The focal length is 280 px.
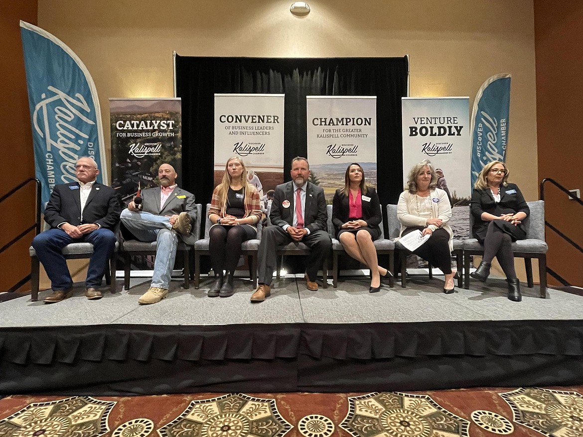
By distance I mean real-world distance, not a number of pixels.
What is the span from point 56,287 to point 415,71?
181 inches

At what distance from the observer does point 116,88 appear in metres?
3.59

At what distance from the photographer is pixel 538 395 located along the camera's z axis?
4.90ft

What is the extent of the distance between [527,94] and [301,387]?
4663 mm

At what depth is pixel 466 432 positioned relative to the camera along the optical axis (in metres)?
1.20

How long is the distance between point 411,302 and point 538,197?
121 inches

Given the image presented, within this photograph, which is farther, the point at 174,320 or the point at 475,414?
the point at 174,320

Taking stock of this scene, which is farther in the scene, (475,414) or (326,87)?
(326,87)

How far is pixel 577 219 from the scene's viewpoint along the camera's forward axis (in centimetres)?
317

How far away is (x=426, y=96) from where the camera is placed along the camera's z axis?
3.49 metres

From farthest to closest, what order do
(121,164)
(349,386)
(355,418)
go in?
(121,164)
(349,386)
(355,418)

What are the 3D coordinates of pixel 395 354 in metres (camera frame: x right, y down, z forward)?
(0.59, 0.76, 1.56)

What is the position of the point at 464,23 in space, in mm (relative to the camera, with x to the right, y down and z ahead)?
(2331, -2630, 3730)

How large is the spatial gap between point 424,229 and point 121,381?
94.4 inches

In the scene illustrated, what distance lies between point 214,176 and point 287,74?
161 centimetres

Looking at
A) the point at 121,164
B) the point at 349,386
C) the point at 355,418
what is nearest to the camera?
the point at 355,418

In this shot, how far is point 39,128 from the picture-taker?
3.05 meters

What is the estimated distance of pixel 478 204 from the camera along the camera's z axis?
252 cm

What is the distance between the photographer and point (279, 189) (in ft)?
8.75

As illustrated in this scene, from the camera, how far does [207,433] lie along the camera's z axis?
1191 millimetres

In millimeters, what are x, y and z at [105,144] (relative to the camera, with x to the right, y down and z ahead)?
(-2421, -966, 3596)

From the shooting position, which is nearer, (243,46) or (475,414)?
(475,414)

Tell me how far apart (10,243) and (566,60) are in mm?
6369
